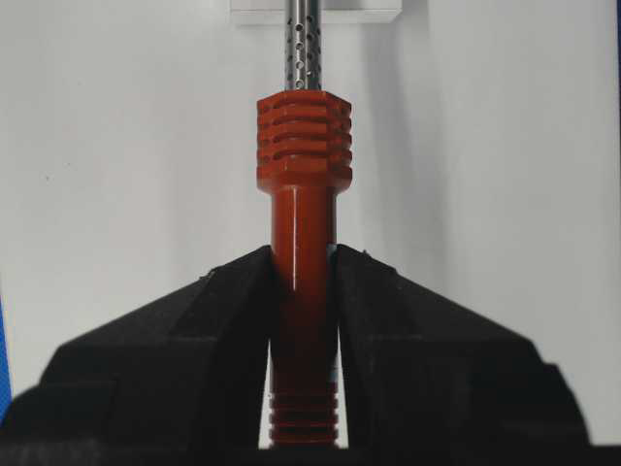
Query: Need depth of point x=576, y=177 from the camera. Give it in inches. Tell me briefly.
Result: Along the camera's viewing axis, point x=576, y=177 is 9.1 inches out.
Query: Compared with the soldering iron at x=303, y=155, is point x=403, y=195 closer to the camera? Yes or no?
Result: no
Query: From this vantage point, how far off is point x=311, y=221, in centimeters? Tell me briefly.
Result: Relative to the camera, point x=311, y=221 sits at a depth of 14.9 centimeters.
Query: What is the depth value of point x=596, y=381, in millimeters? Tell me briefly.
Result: Point x=596, y=381 lies at roughly 238 millimeters from the camera.
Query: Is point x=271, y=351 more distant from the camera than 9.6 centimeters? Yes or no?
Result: yes
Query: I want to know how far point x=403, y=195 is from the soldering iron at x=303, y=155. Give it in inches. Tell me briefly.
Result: distance from point x=403, y=195 to the soldering iron at x=303, y=155 is roughly 3.3 inches
